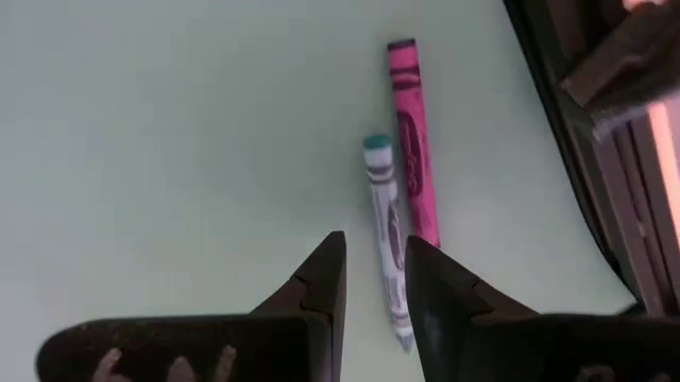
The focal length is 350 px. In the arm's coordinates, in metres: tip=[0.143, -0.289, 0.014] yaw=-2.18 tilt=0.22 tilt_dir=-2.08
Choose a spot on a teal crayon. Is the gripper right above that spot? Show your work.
Teal crayon: at (387, 241)
Spot straight below the gripper: (358, 220)
Gap right in the picture ≈ 0.010 m
Gap up in the picture ≈ -0.008 m
Picture right, in the arm's axes = (cos(yaw), sin(yaw)) = (cos(-2.18), sin(-2.18)) = (-0.572, -0.820)
Picture up, in the arm's axes = (-sin(yaw), cos(yaw)) = (0.820, -0.572)
Move = gap right × picture right + gap up × picture up = 0.010 × (-0.572, -0.820) + (-0.008) × (0.820, -0.572) = (-0.012, -0.004) m
New position = tip + move = (0.143, -0.289) + (-0.012, -0.004) = (0.131, -0.293) m
Length of the move = √((-0.012)² + (-0.004)²) = 0.013 m
Lined up (within 0.02 m)? 0.013 < 0.02, so yes
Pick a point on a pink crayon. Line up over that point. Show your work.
Pink crayon: at (410, 138)
Spot straight below the gripper: (358, 220)
Gap right in the picture ≈ 0.017 m
Gap up in the picture ≈ 0.032 m
Picture right, in the arm's axes = (cos(yaw), sin(yaw)) = (cos(-2.18), sin(-2.18)) = (-0.572, -0.820)
Picture up, in the arm's axes = (-sin(yaw), cos(yaw)) = (0.820, -0.572)
Move = gap right × picture right + gap up × picture up = 0.017 × (-0.572, -0.820) + 0.032 × (0.820, -0.572) = (0.017, -0.032) m
New position = tip + move = (0.143, -0.289) + (0.017, -0.032) = (0.160, -0.321) m
Length of the move = √(0.017² + (-0.032)²) = 0.036 m
Lined up already (within 0.02 m)? 0.036 ≥ 0.02, so no
